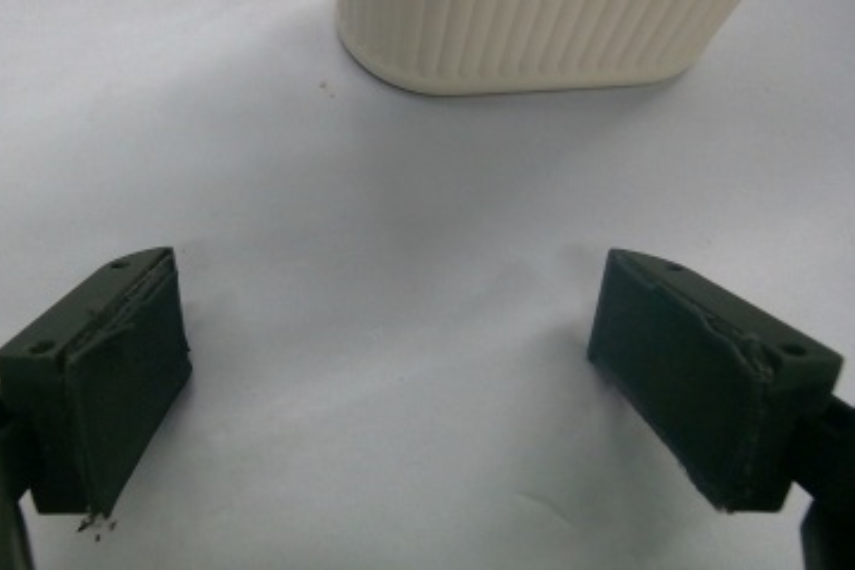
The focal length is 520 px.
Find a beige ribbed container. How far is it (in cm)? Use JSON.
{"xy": [530, 41], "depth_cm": 11.8}
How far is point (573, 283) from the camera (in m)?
0.11
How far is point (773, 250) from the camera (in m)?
0.11
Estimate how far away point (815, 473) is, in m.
0.06
